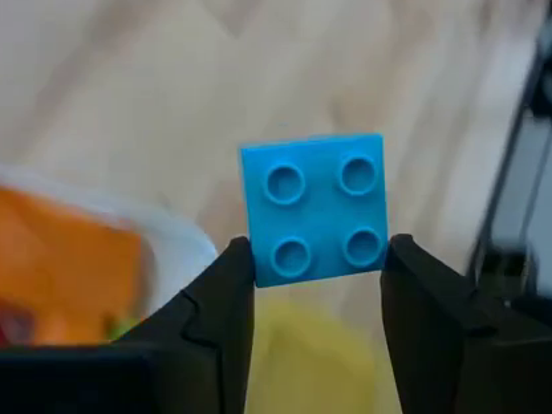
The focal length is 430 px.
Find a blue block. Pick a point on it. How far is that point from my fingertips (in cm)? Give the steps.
Where the fingertips would meet: pixel (311, 254), depth ~ 11.0 cm
Blue block: pixel (313, 182), depth ~ 9.4 cm
Ahead = object depth - fingertip depth = 9.4 - 11.0 = -1.6 cm
Right of the fingertips ~ -0.1 cm
Down from the fingertips ~ -1.8 cm
Straight-line distance = sqrt(ahead**2 + right**2 + down**2) = sqrt((-1.6)**2 + (-0.1)**2 + (-1.8)**2) = 2.4 cm
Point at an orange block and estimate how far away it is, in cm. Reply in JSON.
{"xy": [7, 248], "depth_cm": 13.6}
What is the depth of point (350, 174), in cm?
9.5
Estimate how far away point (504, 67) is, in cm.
49.0
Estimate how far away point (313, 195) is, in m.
0.094
